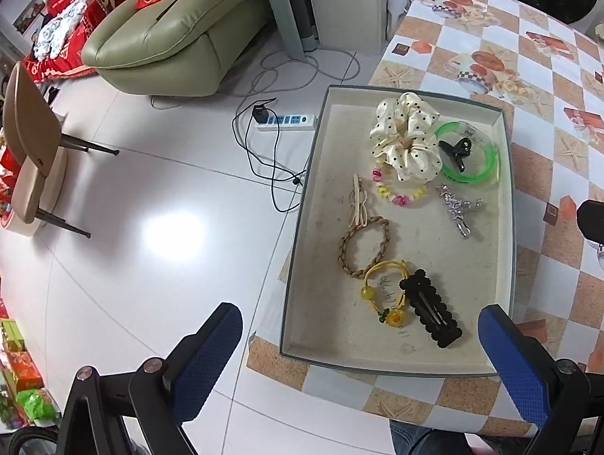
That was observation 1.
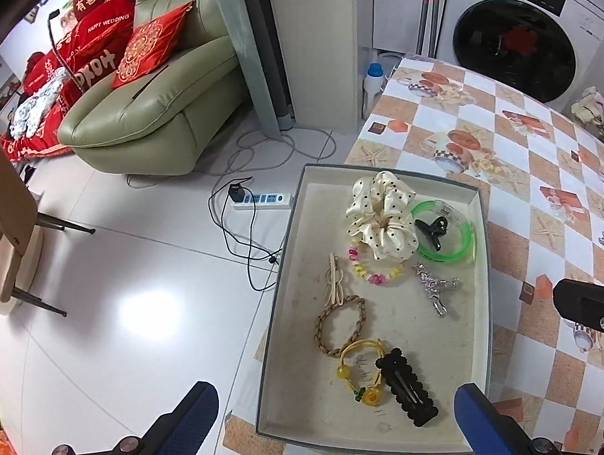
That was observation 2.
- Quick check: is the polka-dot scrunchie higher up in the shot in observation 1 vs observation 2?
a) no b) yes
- b) yes
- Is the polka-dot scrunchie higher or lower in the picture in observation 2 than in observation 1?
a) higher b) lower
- b) lower
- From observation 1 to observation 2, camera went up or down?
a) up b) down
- a) up
